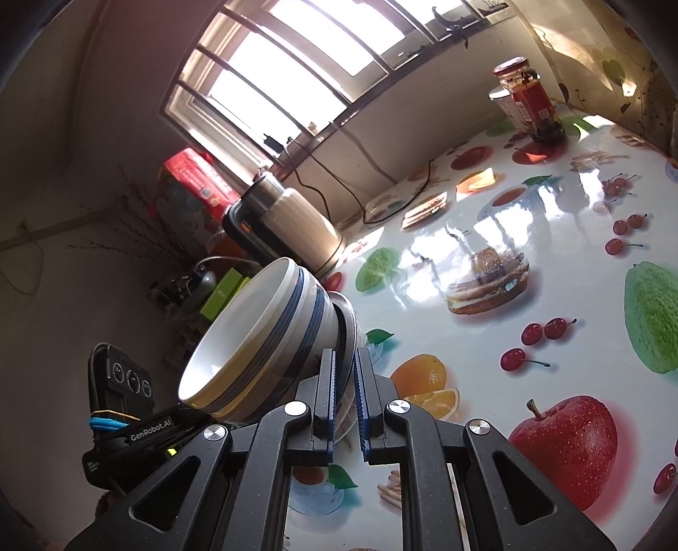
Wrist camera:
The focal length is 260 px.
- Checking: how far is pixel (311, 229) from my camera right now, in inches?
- 20.3 inches
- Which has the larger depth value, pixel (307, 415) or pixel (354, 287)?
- pixel (354, 287)
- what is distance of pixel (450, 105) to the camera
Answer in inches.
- 17.6 inches
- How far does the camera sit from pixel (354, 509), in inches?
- 6.4 inches
